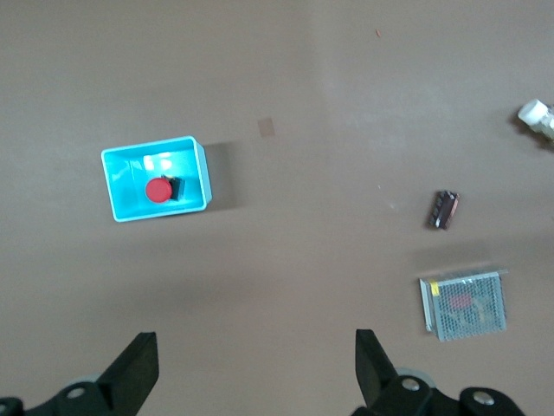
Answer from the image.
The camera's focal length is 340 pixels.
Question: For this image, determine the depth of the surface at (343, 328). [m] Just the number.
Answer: 0.59

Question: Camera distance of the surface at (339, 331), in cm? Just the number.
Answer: 59

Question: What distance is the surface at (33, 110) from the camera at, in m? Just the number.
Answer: 0.56

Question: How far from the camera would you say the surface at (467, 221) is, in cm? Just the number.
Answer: 56

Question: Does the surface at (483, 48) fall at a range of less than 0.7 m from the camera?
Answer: yes

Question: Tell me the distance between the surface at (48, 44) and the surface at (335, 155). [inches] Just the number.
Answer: 20

